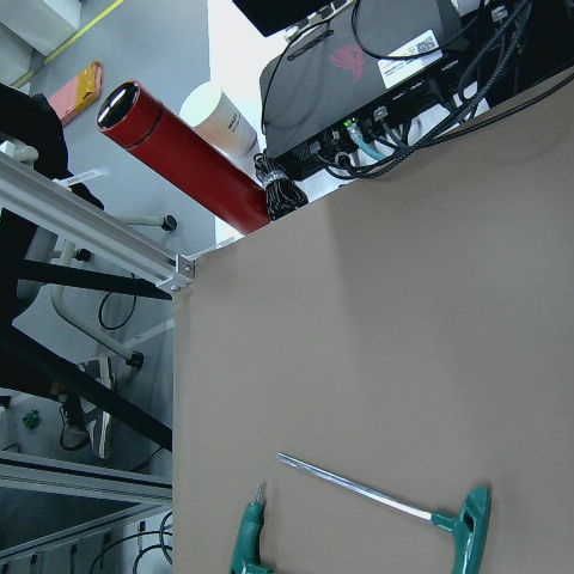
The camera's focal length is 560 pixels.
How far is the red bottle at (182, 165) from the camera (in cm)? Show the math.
Real size: about 6.0 cm
Edges: (170, 181), (204, 140)
Apparent size = sqrt((204 - 170)^2 + (181 - 140)^2) = 53 px
Depth = focal length * real size / apparent size = 560 * 6.0 / 53 = 63.4 cm
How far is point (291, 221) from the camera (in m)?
0.601
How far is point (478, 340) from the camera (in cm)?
44.0
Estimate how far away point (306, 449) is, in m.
0.479
